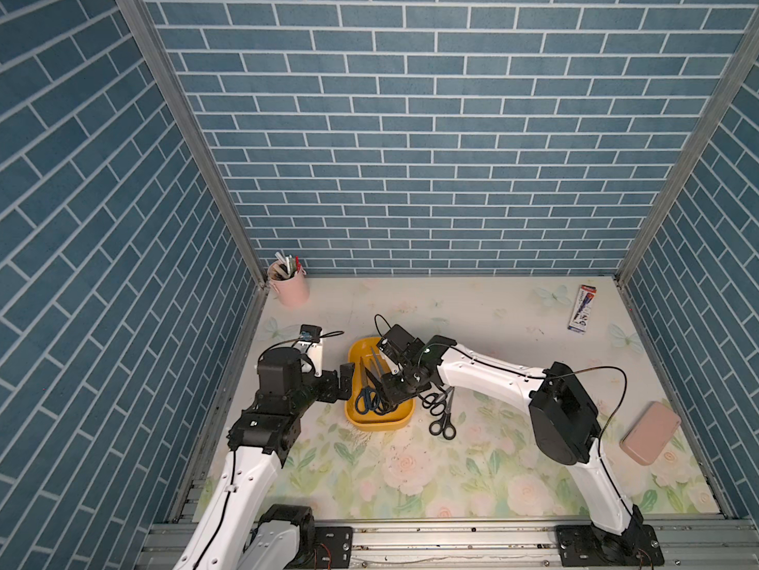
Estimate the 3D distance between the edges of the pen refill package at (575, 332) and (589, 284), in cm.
18.8
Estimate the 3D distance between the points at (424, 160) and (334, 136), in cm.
22.7
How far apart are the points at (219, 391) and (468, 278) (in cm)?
80.9
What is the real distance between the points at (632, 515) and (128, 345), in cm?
95.7
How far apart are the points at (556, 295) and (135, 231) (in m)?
1.076
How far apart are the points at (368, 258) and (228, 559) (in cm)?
90.3
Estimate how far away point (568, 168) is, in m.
0.979
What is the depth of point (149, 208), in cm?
77.4
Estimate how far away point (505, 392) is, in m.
0.576
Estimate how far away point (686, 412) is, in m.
0.987
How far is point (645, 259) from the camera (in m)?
1.174
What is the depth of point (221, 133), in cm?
91.1
